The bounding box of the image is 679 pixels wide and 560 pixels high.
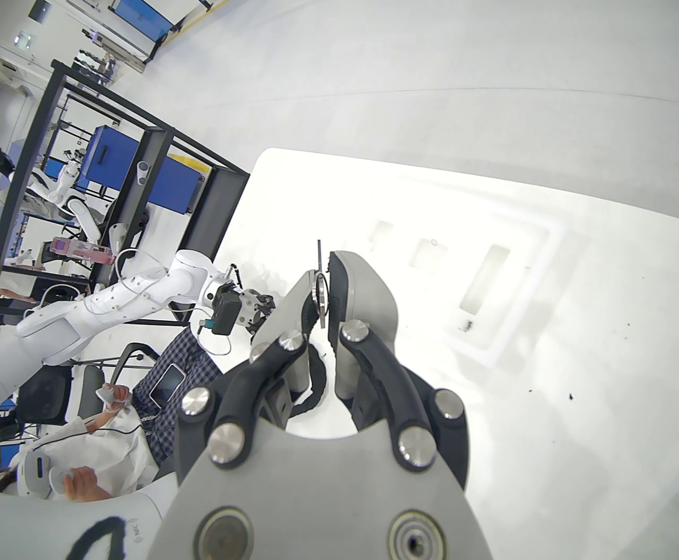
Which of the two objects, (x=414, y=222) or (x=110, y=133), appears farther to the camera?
(x=110, y=133)

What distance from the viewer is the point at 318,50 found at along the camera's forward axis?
165.0 centimetres

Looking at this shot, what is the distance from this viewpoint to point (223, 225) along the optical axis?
115.1 cm

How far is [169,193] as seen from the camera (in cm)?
190.7

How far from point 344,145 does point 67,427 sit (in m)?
1.639

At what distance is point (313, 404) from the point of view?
0.453 meters

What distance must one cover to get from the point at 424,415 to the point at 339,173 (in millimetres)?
534

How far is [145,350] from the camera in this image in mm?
1025

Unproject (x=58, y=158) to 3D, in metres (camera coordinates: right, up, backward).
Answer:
(-3.665, 1.478, -3.120)

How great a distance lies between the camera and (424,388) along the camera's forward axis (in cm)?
7.4

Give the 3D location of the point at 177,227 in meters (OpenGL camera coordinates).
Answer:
(-1.339, 0.357, -2.175)

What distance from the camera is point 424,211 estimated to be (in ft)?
1.327

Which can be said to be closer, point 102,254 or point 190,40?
point 102,254

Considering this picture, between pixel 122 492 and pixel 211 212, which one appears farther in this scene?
pixel 211 212

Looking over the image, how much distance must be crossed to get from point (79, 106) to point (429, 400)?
17.158 feet

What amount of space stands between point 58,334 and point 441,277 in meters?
0.696

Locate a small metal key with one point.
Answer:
(319, 260)

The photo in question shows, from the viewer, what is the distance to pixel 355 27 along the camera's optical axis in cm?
149.1
